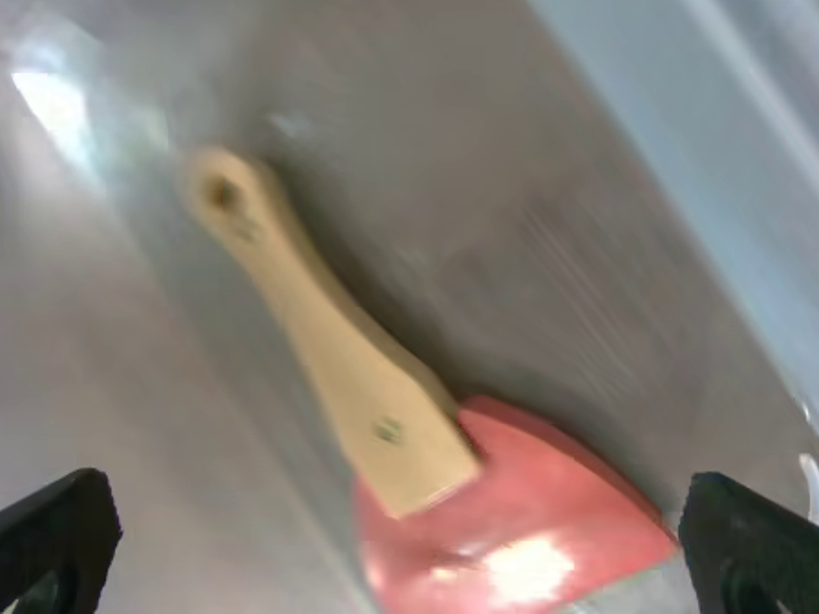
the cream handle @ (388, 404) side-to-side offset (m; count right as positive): -0.002
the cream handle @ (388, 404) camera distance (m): 0.175
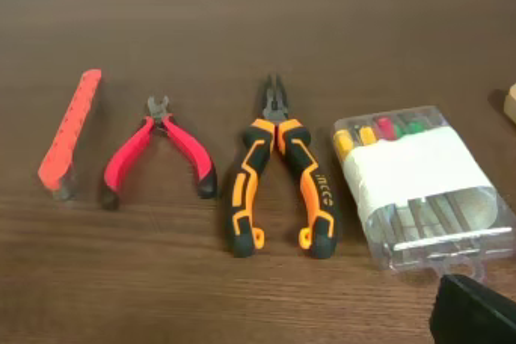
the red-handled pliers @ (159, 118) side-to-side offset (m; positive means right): -0.027
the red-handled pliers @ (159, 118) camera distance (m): 0.362
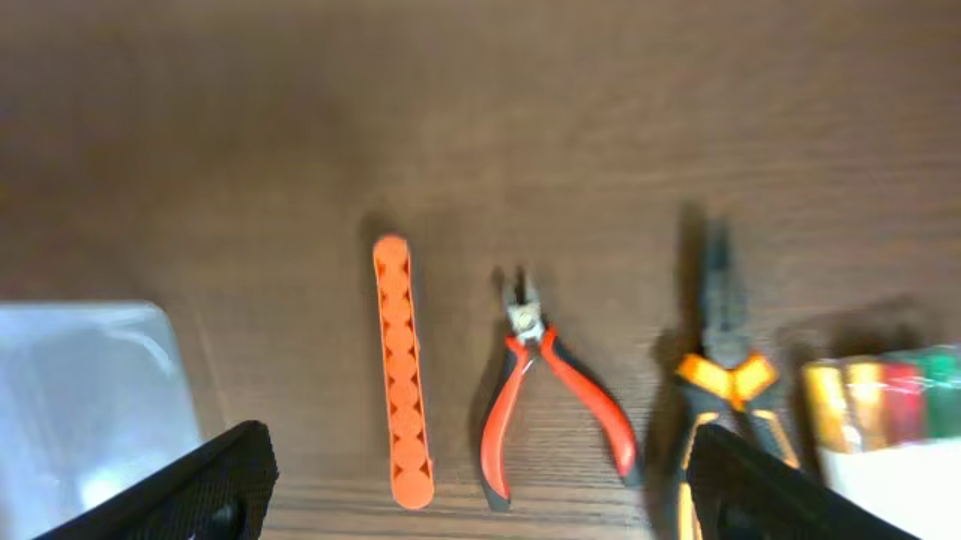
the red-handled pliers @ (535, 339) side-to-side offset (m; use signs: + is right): +0.027
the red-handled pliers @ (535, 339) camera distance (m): 0.229
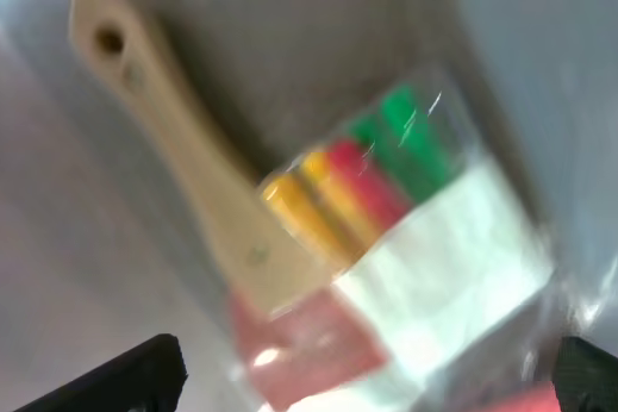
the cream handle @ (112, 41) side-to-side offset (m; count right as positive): -0.085
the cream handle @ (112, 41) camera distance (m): 0.129
